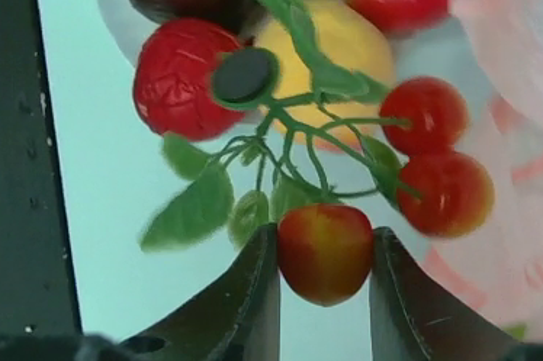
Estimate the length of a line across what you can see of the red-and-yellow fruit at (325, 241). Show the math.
Physical span ≈ 2.5 cm
Opposite edges: (325, 205), (325, 305)
Apparent span = 305 - 205 = 100 px
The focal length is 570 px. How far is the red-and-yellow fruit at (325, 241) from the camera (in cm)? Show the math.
Distance from the camera = focal length · physical span / apparent span = 570 · 2.5 / 100 = 14.2 cm
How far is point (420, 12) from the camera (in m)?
0.290
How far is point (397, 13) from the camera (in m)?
0.290
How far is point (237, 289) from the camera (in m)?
0.099
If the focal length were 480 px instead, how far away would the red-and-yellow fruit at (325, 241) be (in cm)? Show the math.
Distance from the camera = focal length · physical span / apparent span = 480 · 2.5 / 100 = 12.0 cm
